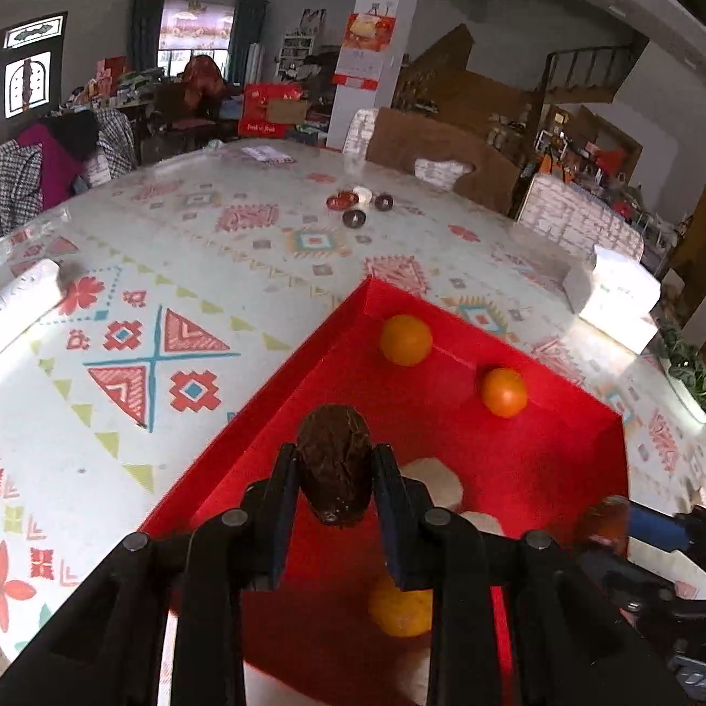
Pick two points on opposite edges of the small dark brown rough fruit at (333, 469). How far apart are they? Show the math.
Actual span ≈ 4.4 cm
Opposite edges: (333, 404), (333, 525)
Span in the image = 525 − 404 = 121 px
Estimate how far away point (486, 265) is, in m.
0.38
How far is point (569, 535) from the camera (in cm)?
15.6
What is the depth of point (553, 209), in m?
0.67
